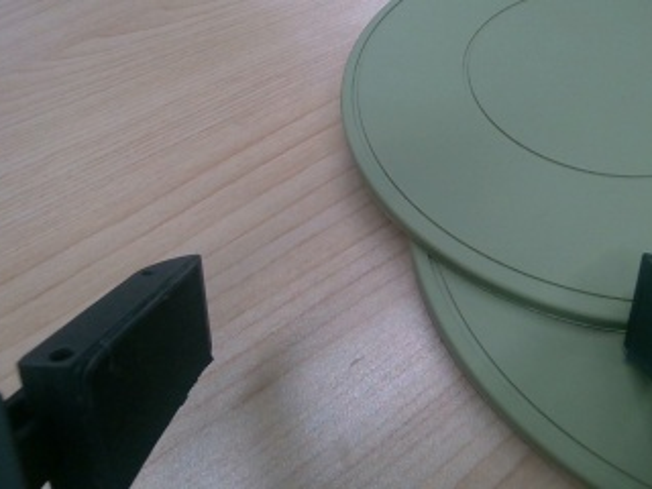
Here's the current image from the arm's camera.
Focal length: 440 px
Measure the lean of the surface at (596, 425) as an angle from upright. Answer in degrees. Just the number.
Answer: 88
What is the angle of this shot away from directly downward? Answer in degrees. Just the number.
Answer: 31
